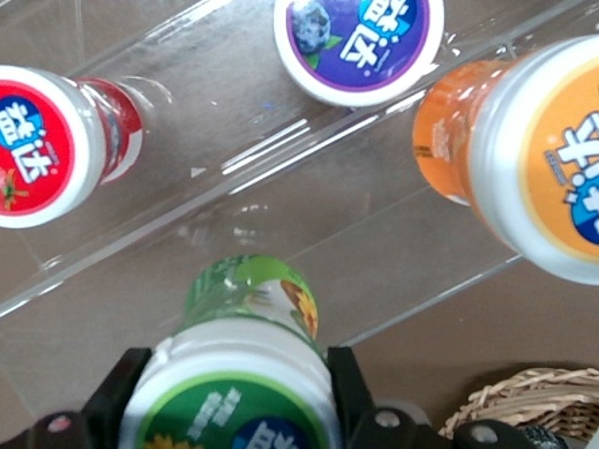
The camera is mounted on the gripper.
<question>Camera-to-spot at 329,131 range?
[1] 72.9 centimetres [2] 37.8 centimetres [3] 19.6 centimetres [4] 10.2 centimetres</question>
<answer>3</answer>
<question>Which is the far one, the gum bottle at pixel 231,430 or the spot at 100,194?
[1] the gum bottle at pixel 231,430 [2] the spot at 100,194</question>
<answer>2</answer>
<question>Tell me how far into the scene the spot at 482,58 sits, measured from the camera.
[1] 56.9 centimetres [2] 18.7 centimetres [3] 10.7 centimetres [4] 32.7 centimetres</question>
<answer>2</answer>
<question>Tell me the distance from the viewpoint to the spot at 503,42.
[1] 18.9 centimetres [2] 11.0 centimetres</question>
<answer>1</answer>
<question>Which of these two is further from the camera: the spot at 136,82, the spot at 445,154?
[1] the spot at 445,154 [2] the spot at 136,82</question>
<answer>2</answer>
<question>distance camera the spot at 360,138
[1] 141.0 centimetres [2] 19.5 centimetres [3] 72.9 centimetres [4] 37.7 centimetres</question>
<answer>2</answer>
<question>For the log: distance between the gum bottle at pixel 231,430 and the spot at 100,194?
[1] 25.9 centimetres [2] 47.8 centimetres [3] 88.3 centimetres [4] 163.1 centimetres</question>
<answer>1</answer>
